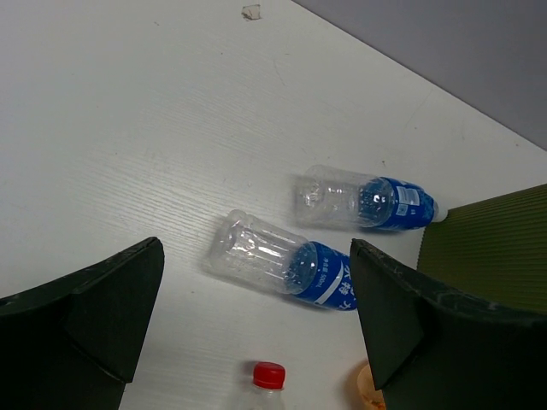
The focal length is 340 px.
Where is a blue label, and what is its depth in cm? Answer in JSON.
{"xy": [329, 290], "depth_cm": 33.4}
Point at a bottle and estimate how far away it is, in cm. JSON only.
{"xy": [253, 252], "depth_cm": 36.9}
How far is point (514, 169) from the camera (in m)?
0.569
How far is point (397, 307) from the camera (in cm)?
9.2
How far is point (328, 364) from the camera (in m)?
0.389
